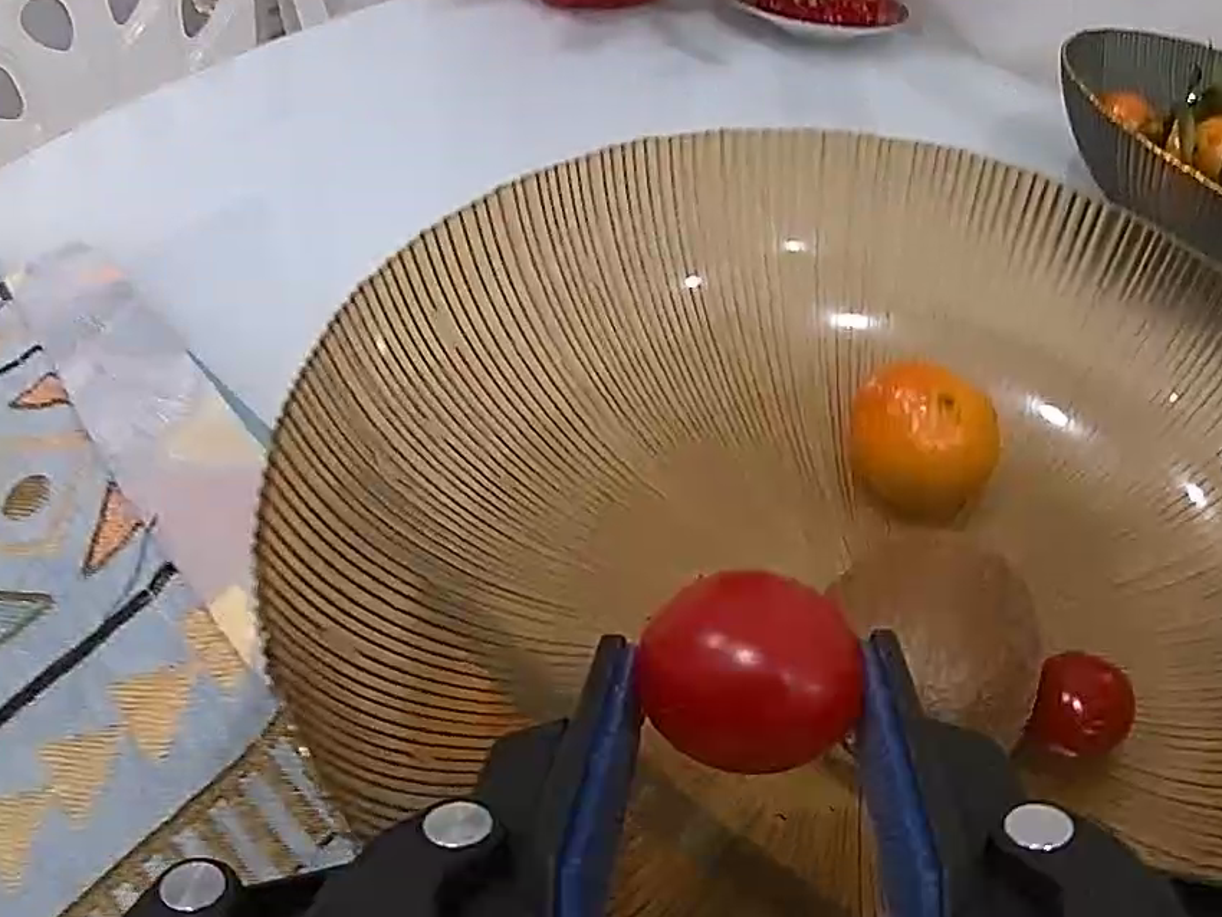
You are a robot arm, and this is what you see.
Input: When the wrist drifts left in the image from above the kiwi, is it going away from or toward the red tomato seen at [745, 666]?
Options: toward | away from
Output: toward
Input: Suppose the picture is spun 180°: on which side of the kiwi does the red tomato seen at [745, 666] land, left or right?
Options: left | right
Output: right
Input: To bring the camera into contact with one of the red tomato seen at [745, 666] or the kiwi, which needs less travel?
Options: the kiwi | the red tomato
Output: the red tomato
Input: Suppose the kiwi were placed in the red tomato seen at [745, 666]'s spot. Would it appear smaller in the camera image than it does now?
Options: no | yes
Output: no
